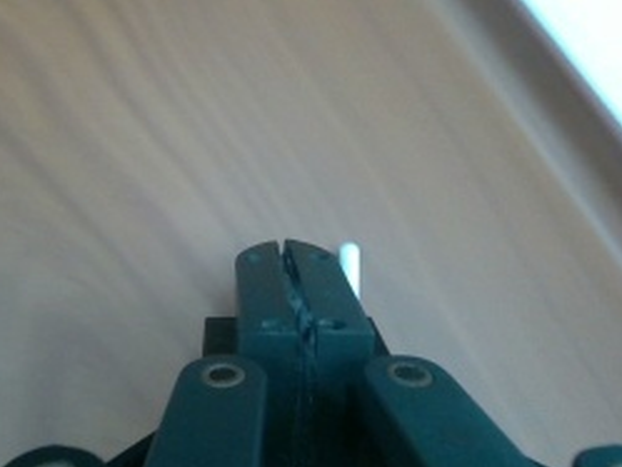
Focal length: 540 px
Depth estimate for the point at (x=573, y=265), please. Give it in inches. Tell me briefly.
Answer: The distance from the camera to the point at (x=573, y=265) is 4.9 inches.
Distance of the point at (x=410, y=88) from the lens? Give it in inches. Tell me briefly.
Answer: Relative to the camera, the point at (x=410, y=88) sits at a depth of 5.3 inches.
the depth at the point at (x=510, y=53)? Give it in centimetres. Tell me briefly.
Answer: From the lens, the point at (x=510, y=53) is about 13.7 centimetres away.
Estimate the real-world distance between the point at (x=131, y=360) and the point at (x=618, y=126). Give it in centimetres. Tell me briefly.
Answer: Straight-line distance, the point at (x=131, y=360) to the point at (x=618, y=126): 11.5 centimetres.
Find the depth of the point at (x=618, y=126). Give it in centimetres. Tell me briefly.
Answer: The point at (x=618, y=126) sits 12.8 centimetres from the camera.
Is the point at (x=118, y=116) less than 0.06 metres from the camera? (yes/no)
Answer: no
